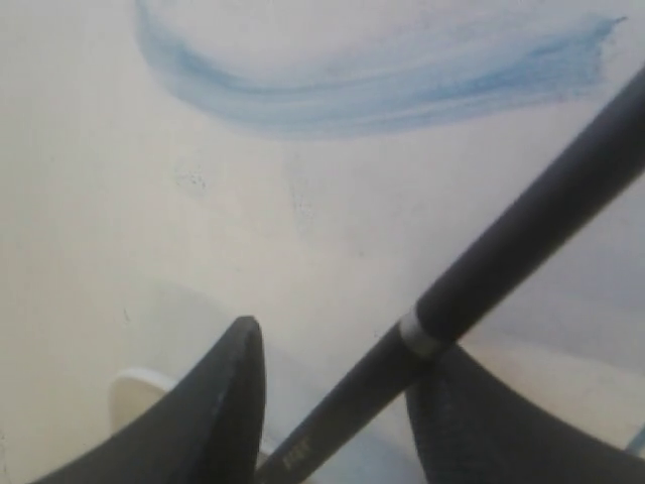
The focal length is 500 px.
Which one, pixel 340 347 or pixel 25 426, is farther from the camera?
pixel 25 426

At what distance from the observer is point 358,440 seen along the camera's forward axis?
0.530 feet

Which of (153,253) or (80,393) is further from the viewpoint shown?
(80,393)

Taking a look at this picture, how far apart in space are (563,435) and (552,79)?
0.07m

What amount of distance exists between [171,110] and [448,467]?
0.15 meters

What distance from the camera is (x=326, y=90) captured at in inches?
5.52

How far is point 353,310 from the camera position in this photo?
0.15m

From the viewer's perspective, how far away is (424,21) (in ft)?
0.39

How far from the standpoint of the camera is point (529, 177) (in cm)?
11.1

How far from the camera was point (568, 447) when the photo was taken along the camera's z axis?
64 millimetres

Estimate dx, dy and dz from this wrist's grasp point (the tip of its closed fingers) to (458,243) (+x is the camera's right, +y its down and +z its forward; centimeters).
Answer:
(3.3, -2.8, 0.5)

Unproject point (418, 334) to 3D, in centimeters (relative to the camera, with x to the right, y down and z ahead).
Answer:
(2.0, 2.3, 10.3)

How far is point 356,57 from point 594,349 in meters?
0.09

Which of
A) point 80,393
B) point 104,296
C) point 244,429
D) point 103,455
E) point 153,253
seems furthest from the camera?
point 80,393

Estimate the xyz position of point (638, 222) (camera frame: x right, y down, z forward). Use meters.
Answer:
(0.063, 0.000, 0.100)

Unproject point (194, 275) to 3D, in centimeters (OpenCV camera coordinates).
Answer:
(-5.1, 2.2, 19.9)

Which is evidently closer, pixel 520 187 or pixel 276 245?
pixel 520 187

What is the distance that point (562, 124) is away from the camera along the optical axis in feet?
0.34

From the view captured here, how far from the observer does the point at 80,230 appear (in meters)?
0.25

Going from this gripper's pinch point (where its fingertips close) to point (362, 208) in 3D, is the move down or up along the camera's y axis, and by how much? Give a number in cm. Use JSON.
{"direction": "up", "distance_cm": 3.7}

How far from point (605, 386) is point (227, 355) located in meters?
0.08

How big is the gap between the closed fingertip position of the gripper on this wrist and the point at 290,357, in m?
0.06

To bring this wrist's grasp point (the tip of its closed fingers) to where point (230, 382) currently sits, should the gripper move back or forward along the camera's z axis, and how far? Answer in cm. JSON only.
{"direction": "back", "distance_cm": 3.1}

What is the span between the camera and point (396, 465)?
0.504ft

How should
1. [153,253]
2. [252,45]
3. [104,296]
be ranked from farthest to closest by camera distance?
[104,296], [153,253], [252,45]

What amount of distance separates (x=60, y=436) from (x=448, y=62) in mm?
342

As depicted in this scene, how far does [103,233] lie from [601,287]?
0.683ft
